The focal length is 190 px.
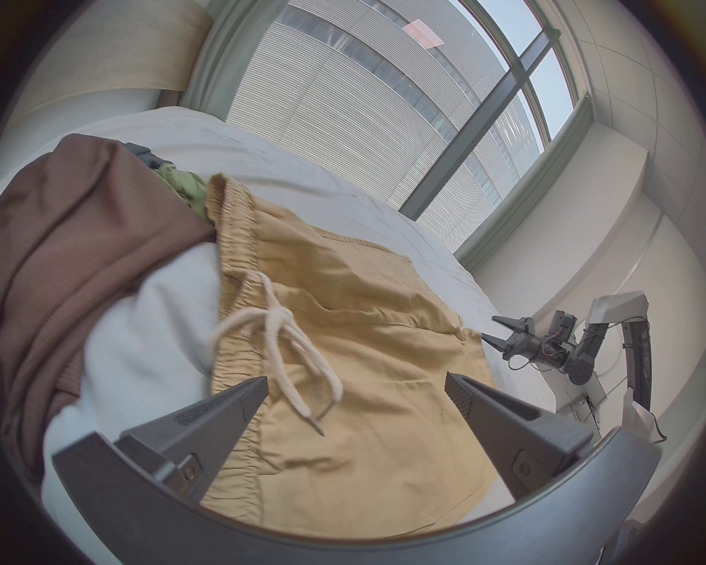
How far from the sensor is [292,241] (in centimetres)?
15.7

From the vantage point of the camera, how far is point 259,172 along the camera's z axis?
1.219 feet

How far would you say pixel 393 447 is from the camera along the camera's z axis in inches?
5.43

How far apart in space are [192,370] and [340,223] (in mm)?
395

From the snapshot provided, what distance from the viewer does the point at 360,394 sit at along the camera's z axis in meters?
0.149

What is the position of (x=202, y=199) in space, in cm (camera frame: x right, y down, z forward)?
(-15.8, -8.8, 15.8)

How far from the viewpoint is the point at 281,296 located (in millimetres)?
142

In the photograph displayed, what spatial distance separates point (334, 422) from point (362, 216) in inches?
21.64

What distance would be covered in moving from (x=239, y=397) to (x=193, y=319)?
6.1 cm

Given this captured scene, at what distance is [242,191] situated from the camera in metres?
0.163

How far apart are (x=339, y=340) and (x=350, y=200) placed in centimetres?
58.2

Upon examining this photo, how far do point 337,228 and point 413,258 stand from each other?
11.52 inches

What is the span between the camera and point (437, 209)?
1.382m

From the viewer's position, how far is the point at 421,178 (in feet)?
4.118

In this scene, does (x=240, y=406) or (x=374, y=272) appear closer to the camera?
(x=240, y=406)

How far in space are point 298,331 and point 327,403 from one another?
5.8cm

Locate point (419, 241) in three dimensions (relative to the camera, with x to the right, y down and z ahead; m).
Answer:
(0.318, -0.201, 0.863)

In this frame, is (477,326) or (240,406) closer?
(240,406)

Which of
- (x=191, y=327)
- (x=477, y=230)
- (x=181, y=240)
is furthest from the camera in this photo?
(x=477, y=230)

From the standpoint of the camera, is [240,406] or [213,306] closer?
[240,406]

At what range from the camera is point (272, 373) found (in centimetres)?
10.9

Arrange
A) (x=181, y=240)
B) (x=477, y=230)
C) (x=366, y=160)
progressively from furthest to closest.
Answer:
(x=477, y=230) > (x=366, y=160) > (x=181, y=240)

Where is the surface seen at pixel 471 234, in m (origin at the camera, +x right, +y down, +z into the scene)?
(1.070, -0.437, 1.513)
